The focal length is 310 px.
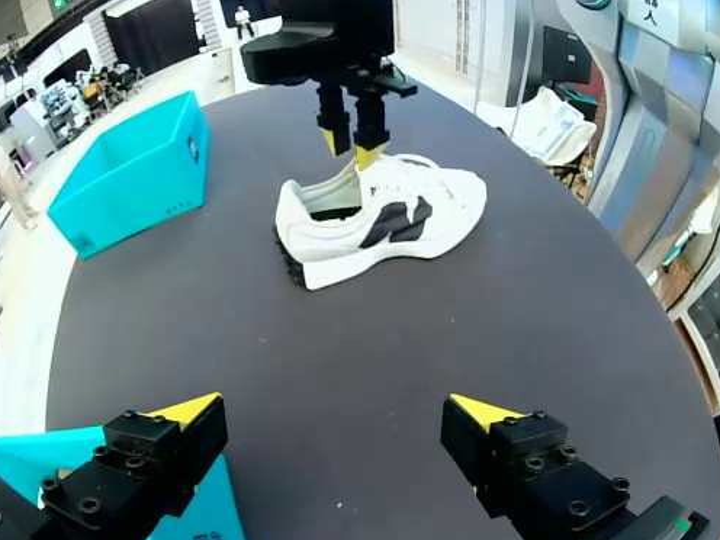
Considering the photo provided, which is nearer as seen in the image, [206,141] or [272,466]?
[272,466]

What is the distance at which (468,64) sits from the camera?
9.726 ft

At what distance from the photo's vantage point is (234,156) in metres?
0.587

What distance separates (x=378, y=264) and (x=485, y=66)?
214.0cm

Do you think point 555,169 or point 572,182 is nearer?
point 555,169

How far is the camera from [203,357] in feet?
1.021

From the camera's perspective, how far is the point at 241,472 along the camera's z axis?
23.3 cm

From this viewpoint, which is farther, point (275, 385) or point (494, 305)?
point (494, 305)

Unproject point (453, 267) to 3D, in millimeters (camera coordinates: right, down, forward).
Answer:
(118, -3, 376)

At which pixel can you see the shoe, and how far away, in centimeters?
(383, 218), 32.6 centimeters

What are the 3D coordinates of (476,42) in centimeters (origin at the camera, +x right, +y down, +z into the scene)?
(140.0, -262.4, 264.3)

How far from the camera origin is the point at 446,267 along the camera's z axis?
0.376 meters

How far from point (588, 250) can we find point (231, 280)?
1.747 feet

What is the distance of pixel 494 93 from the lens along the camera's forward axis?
5.727 feet

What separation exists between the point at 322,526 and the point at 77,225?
1.981 ft

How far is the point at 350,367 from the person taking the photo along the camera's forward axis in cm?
30.2

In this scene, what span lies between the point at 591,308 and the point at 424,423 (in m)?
0.275

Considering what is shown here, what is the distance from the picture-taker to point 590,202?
2.395 feet
